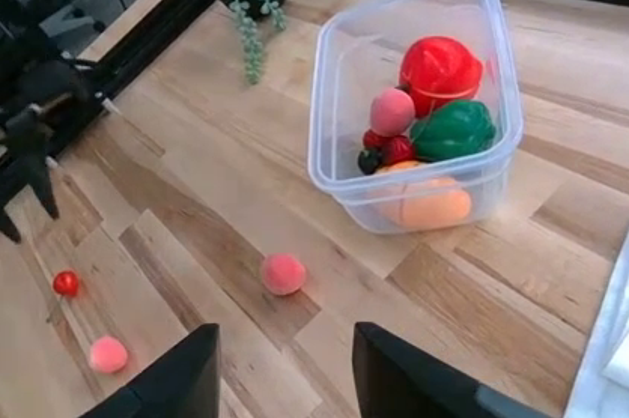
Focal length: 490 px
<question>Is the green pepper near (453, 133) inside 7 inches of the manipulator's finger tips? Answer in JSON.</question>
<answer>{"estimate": false}</answer>
